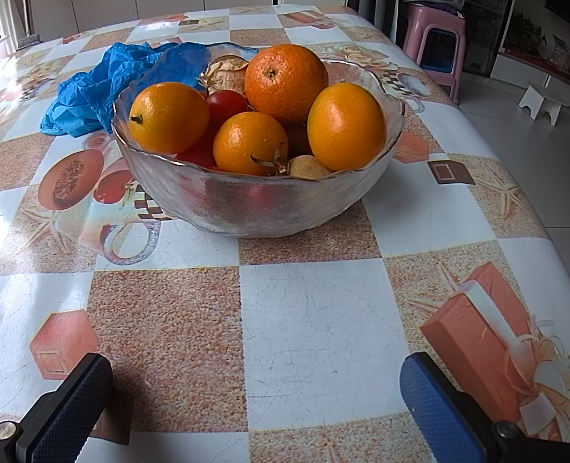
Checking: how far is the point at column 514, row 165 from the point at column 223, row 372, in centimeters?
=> 156.8
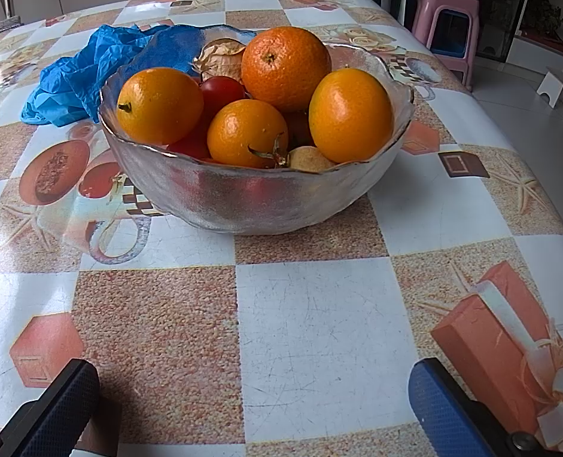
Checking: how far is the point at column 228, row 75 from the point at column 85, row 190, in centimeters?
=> 9.3
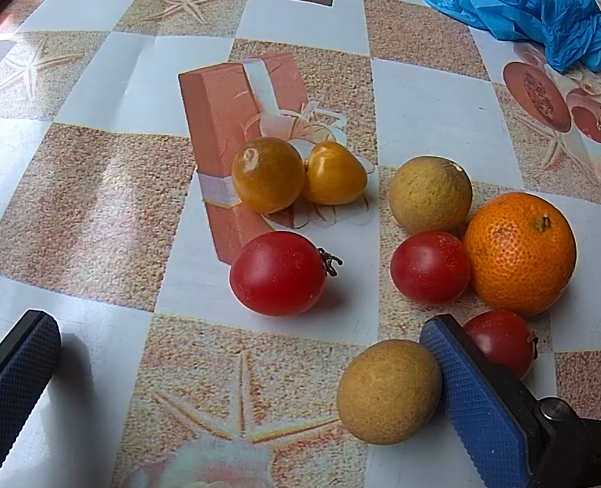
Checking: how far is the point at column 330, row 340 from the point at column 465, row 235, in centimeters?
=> 5.2
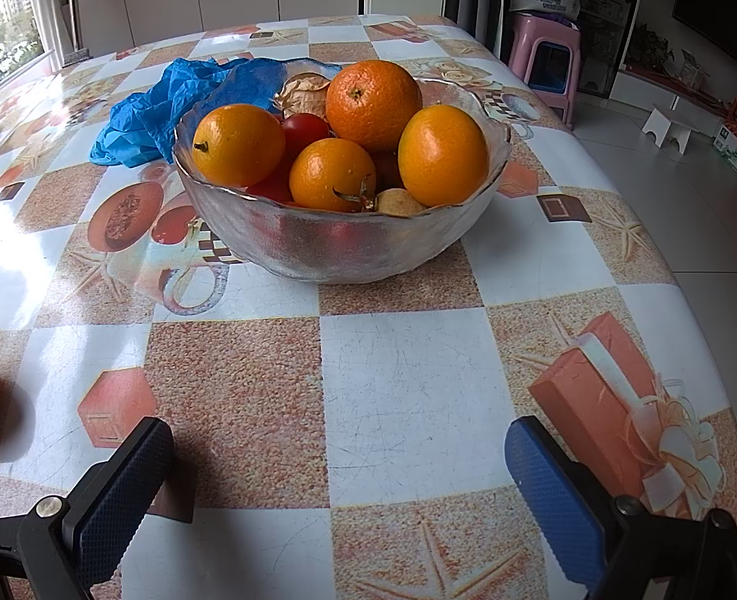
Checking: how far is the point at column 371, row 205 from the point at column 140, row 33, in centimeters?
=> 160.1
